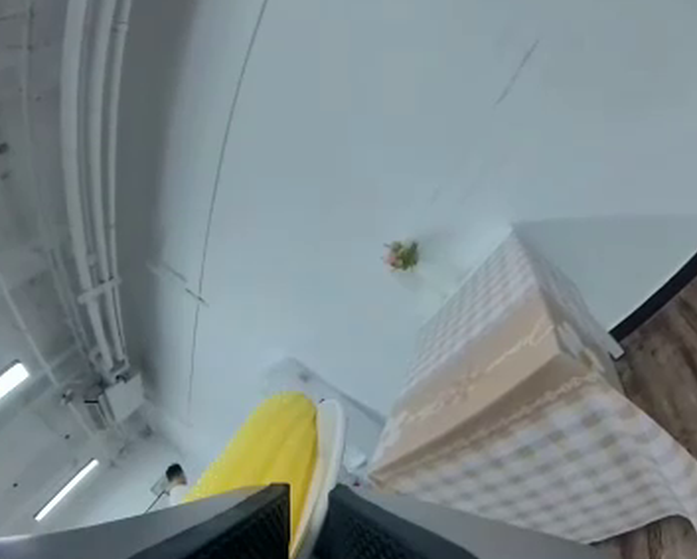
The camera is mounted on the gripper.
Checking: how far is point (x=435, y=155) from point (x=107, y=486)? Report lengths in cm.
About 634 cm.
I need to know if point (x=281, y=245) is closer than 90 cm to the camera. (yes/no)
No.
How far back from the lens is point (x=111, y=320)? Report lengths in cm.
Estimated at 205 cm.
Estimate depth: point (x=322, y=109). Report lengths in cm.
Somewhere near 119 cm.
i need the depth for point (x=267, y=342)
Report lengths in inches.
Depth: 78 in.
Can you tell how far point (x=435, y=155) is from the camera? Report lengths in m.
Point (x=435, y=155) sits about 1.13 m away.
